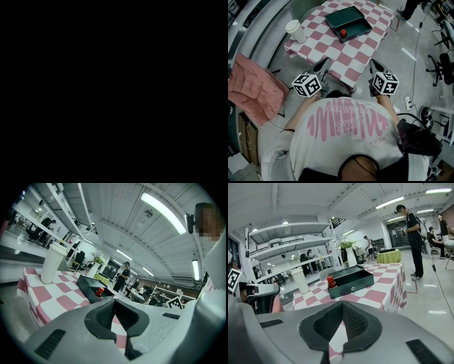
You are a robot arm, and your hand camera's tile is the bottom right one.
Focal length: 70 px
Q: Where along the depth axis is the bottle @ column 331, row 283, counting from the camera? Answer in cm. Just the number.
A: 33.4
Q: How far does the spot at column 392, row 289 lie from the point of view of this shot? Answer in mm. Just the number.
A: 273
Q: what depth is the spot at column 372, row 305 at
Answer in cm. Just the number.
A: 22.5
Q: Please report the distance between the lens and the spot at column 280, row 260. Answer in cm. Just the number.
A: 476.1
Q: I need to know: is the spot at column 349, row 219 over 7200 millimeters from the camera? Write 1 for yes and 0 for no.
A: 0
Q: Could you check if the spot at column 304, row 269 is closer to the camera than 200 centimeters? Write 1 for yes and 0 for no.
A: 0
